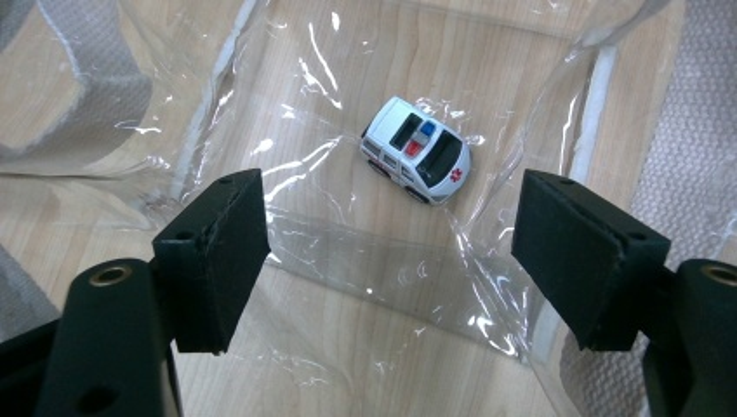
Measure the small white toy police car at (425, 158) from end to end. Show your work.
Real size ≈ 6.2 cm
Opposite edges: (372, 121), (461, 184)
Apparent size = sqrt((461 - 372)^2 + (184 - 121)^2) = 109 px
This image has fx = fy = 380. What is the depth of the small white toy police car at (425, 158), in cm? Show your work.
Depth = focal length * real size / apparent size = 380 * 6.2 / 109 = 21.6 cm
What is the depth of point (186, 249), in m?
0.072
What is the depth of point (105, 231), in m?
0.259
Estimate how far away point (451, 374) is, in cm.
21.9
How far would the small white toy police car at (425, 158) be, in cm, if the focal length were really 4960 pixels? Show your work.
Depth = focal length * real size / apparent size = 4960 * 6.2 / 109 = 282.1 cm
